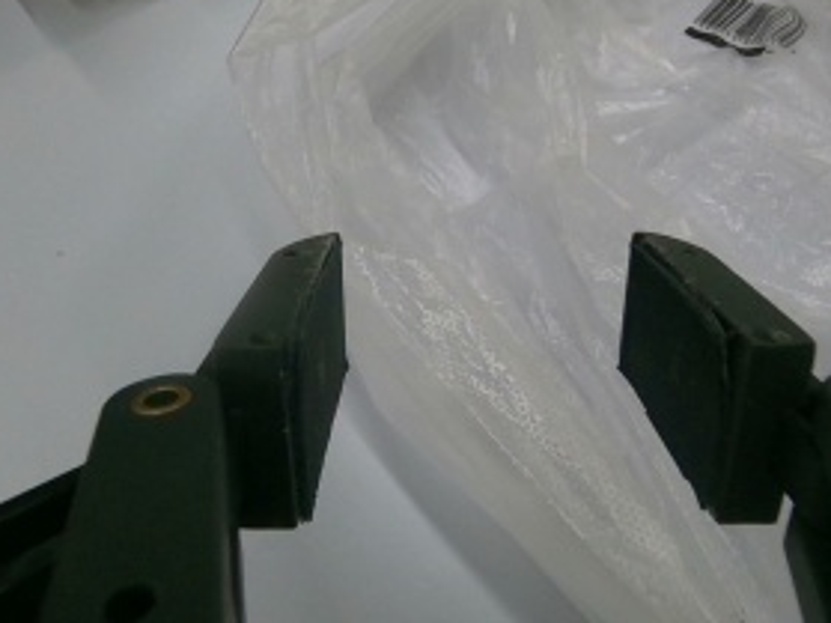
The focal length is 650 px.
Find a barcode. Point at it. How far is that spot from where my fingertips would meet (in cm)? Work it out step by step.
Where the fingertips would meet: pixel (499, 302), depth: about 11.2 cm
Barcode: pixel (746, 25), depth: about 22.4 cm
Forward = object depth - fingertip depth = 22.4 - 11.2 = 11.2 cm
Right of the fingertips: about 9.5 cm
Down from the fingertips: about -9.0 cm
Straight-line distance = sqrt(forward^2 + right^2 + down^2) = sqrt(11.2^2 + 9.5^2 + (-9.0)^2) = 17.2 cm
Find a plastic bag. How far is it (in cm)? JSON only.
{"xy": [543, 78], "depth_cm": 22.1}
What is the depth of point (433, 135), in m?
0.221
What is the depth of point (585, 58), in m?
0.229
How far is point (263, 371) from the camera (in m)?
0.071
